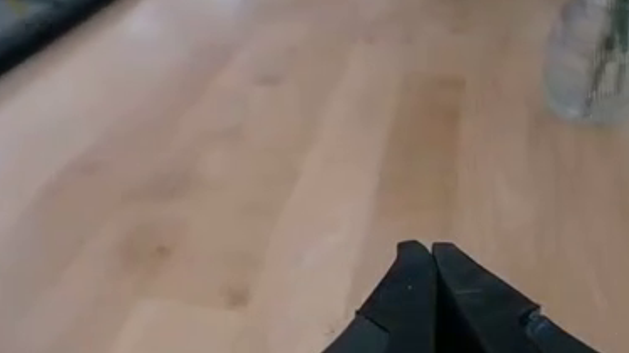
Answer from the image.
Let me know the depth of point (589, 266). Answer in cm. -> 26.1 cm
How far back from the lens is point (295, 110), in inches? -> 15.4 in
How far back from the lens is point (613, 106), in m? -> 0.346 m
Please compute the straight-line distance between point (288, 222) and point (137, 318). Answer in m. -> 0.088 m
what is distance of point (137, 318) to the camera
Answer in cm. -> 25.3 cm
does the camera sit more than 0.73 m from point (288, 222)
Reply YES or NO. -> NO
